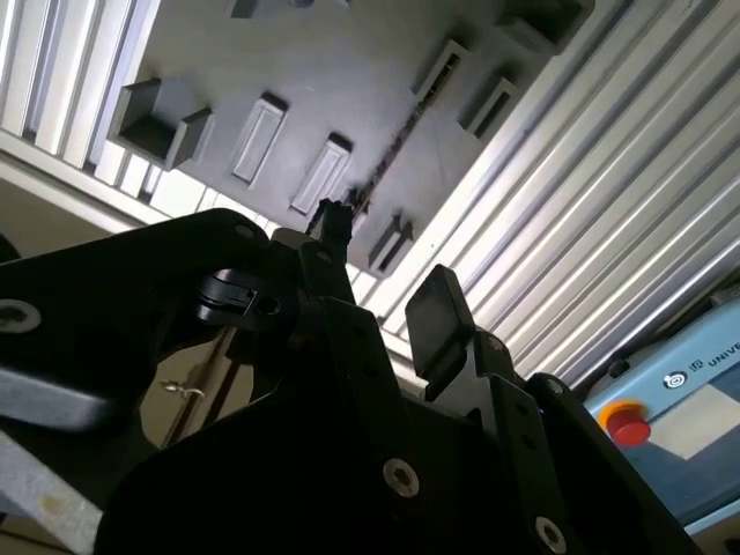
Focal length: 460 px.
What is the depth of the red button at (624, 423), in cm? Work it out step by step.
Real size ≈ 2.8 cm
Edges: (617, 412), (639, 444)
Size in the image = √((639 − 617)² + (444 − 412)²) = 39 px
Depth = focal length × real size ÷ size in the image = 460 × 2.8 ÷ 39 = 33.0 cm
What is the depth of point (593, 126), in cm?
29.2
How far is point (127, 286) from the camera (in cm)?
7.7
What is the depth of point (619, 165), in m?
0.30
